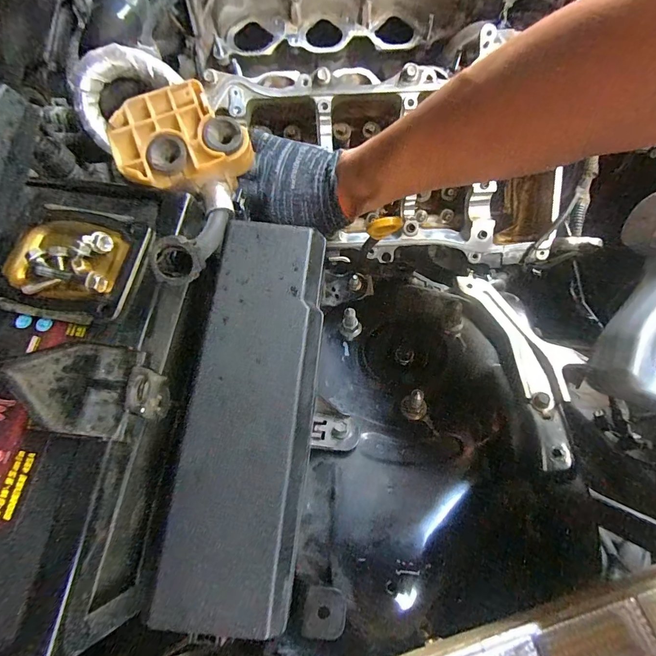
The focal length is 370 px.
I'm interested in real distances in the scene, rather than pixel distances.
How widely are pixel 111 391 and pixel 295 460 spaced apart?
0.354ft

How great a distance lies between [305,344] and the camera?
23.2 cm

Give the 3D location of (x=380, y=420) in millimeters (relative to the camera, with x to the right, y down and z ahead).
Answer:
(43, 76, 296)

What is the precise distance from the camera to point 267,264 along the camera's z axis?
0.243 meters

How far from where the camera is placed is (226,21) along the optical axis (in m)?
0.566

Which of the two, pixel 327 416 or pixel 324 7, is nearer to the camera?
pixel 327 416

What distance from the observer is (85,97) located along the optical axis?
0.950 feet

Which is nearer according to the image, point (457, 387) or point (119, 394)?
point (119, 394)

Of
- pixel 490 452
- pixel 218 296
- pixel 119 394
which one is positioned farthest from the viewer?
pixel 490 452

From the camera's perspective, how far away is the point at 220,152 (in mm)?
248

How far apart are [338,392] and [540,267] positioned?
0.356m

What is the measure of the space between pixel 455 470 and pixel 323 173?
0.314m

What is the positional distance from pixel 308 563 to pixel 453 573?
3.58 inches

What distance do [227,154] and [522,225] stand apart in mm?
452

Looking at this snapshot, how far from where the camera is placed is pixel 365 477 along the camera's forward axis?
254mm

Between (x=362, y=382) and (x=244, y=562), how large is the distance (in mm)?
163

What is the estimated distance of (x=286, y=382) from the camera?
0.222m

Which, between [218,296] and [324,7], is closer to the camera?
[218,296]

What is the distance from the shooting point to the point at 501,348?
0.320m

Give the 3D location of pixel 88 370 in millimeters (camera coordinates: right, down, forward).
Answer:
(-129, 24, 205)

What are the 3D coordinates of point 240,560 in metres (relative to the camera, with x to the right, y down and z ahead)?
(-0.047, 0.127, 0.199)

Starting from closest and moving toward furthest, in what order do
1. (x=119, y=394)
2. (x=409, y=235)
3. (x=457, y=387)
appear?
(x=119, y=394)
(x=457, y=387)
(x=409, y=235)

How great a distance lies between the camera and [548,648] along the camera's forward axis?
0.647 ft
